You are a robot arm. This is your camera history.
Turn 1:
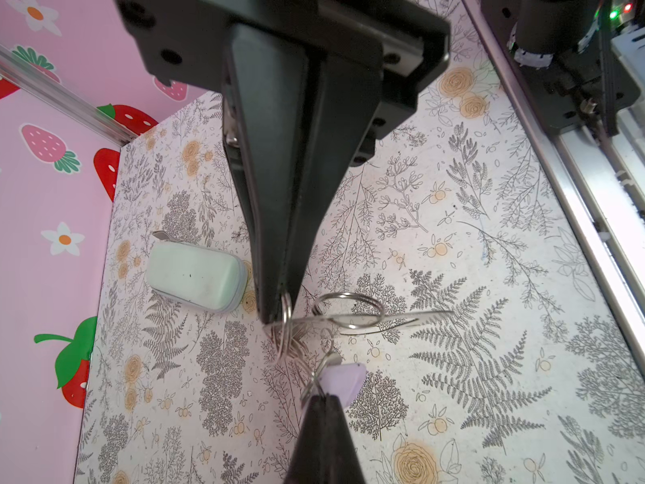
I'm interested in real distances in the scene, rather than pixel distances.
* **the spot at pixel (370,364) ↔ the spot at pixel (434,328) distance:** 0.073 meters
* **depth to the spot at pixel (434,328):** 0.262 meters
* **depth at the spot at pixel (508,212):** 0.266 meters
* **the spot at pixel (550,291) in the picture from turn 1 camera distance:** 0.233 meters
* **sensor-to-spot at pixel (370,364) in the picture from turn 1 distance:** 0.277 meters
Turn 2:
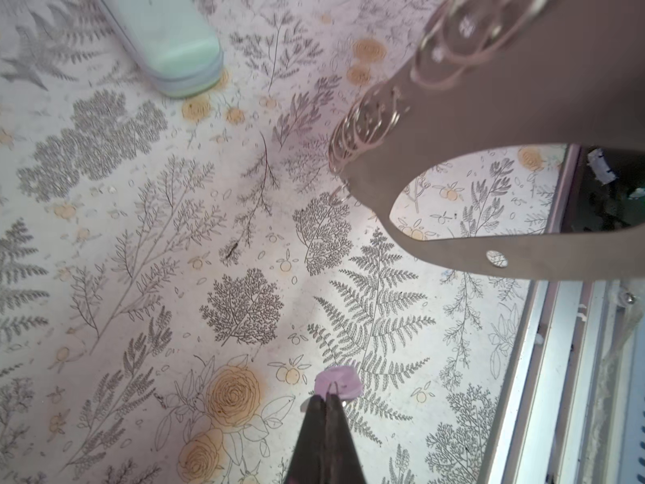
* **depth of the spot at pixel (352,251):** 0.239 meters
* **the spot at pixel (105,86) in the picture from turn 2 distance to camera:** 0.280 meters
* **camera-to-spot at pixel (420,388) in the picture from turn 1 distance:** 0.252 meters
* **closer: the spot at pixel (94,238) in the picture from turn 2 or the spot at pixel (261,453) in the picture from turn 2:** The spot at pixel (261,453) in the picture from turn 2
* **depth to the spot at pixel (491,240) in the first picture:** 0.264 meters
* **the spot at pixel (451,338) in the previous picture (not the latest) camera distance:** 0.254 meters
